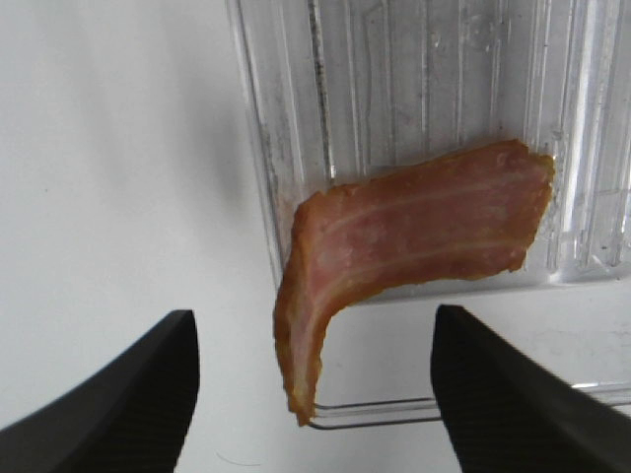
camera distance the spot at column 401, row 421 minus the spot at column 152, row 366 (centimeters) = 12.3
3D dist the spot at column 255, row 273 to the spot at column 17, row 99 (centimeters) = 9.6
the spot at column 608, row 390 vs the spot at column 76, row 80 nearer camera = spot at column 76, row 80
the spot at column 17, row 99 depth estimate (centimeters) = 15.5
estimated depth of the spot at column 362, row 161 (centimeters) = 16.3
